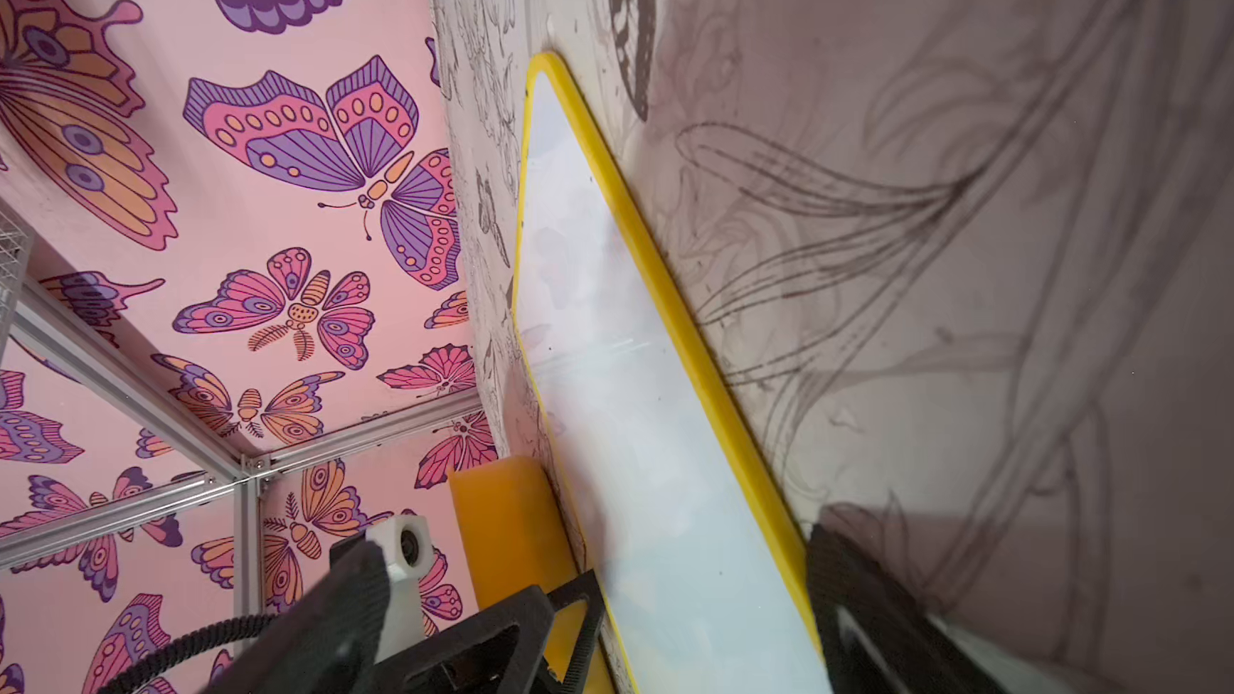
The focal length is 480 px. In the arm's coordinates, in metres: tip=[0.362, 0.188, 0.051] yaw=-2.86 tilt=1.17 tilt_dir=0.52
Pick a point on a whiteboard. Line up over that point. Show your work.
Whiteboard: pixel (720, 655)
Going straight down, the gripper lands at: (761, 494)
Error right in the image ≈ 0.005 m (as if seen from straight overhead; perspective puts the point's pixel left of the landing spot)
Error up in the image ≈ -0.082 m
Image right, in the arm's axes = (cos(yaw), sin(yaw)) = (cos(-2.86), sin(-2.86)) = (-0.961, -0.278)
Image up, in the arm's axes = (-sin(yaw), cos(yaw)) = (0.278, -0.961)
Move = error right * image right + error up * image up = 0.005 * (-0.961, -0.278) + (-0.082) * (0.278, -0.961) = (-0.028, 0.077) m
Target = tip + move = (0.362, 0.188) + (-0.028, 0.077) = (0.334, 0.265) m
Distance to move = sqrt((-0.028)^2 + 0.077^2) = 0.082 m
Lined up already (within 0.02 m)? 0.082 >= 0.02, so no
